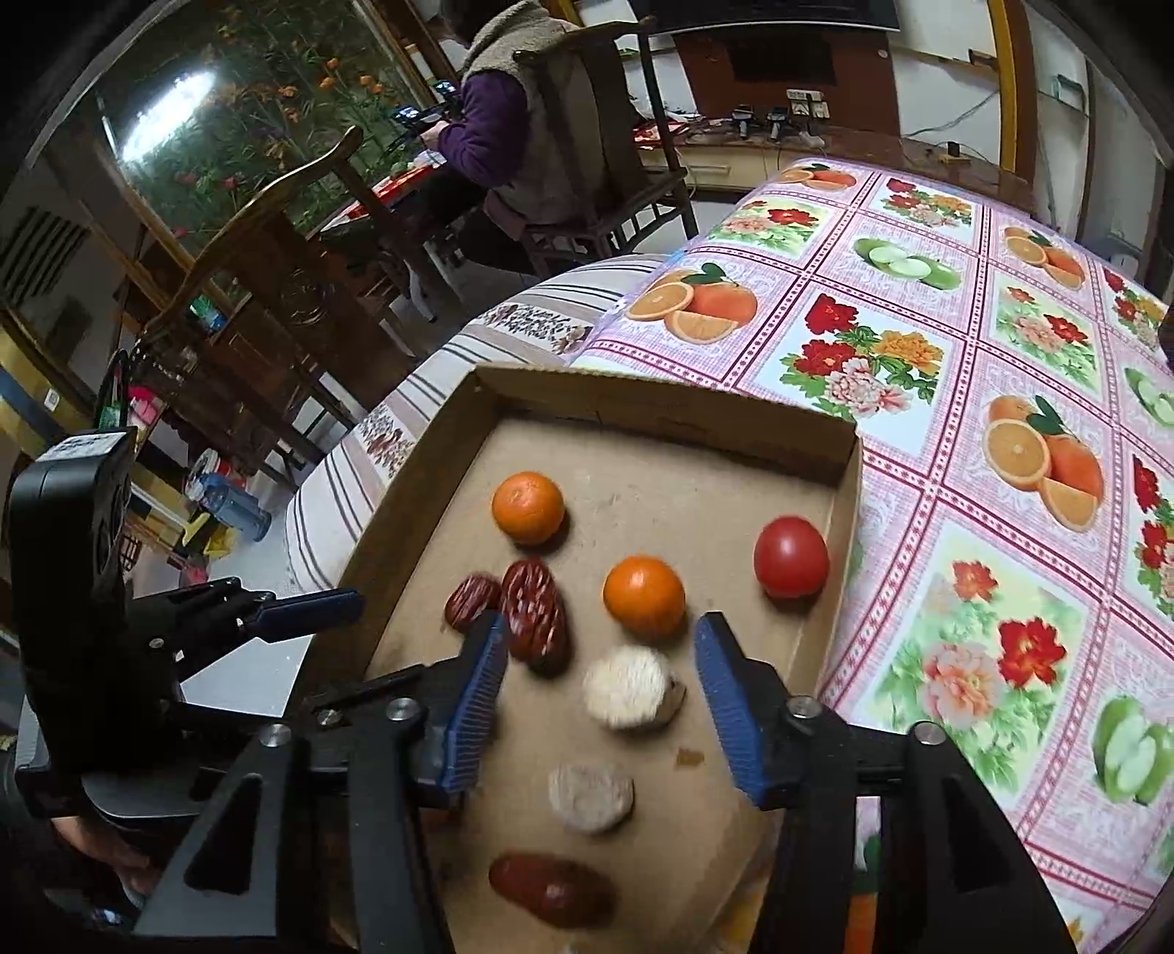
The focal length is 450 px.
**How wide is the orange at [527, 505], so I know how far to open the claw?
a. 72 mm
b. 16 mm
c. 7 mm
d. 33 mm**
d. 33 mm

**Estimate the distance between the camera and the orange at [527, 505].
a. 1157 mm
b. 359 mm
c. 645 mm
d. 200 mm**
d. 200 mm

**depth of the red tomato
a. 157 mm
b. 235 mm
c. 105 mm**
a. 157 mm

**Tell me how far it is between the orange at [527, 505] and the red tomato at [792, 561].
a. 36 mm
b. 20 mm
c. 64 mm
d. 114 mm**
d. 114 mm

